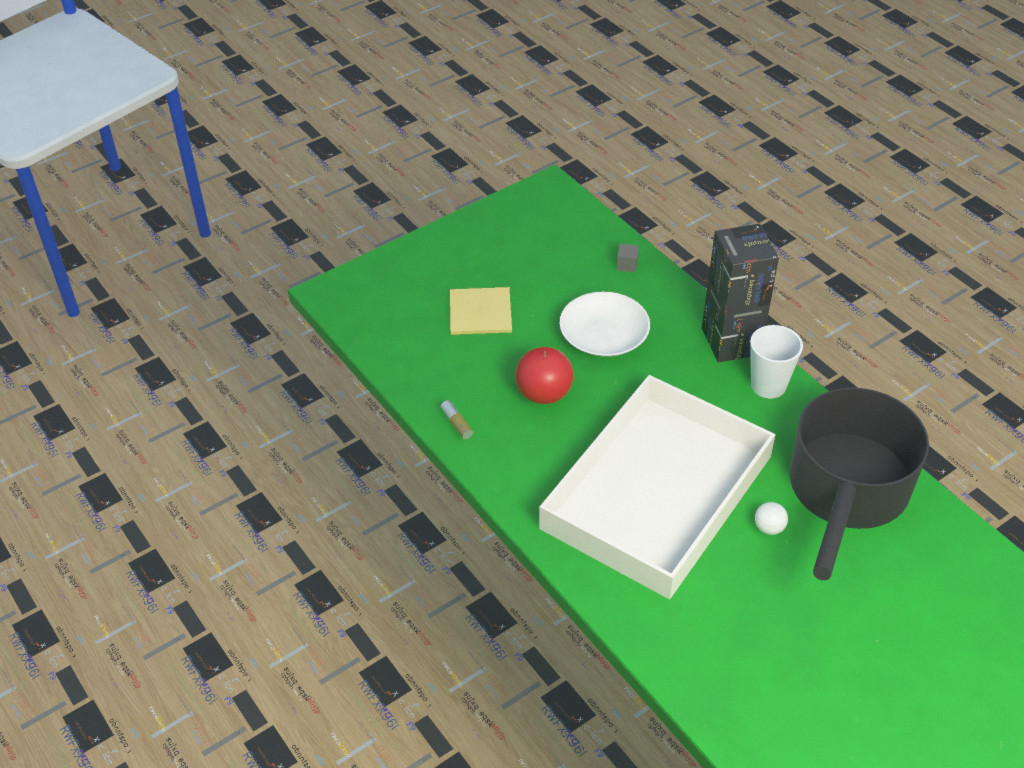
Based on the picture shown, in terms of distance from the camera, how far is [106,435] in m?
2.83

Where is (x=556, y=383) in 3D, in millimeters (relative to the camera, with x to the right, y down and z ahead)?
(63, -1, 1869)

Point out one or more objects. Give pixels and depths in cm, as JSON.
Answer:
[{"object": "bowl", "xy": [604, 323], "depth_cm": 202.4}, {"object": "tray", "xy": [657, 485], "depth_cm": 181.3}]

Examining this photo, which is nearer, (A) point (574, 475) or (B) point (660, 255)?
(A) point (574, 475)

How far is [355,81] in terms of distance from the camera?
3.70m

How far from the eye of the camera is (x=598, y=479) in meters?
1.82

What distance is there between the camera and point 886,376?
9.607ft

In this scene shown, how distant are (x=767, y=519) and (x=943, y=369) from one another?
54.16 inches

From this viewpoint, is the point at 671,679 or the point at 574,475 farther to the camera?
the point at 574,475

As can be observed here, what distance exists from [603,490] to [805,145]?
6.415 ft

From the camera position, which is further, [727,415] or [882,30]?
[882,30]

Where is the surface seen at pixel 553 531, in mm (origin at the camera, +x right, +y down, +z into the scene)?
(55, 195, 1753)

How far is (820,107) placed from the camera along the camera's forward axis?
3597 mm

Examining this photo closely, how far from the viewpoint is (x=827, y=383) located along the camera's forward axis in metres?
2.92

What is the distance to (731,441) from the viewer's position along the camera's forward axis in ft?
6.12

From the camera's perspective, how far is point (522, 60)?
12.334 feet

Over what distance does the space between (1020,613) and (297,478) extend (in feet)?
5.02

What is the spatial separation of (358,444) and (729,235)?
1.18 m
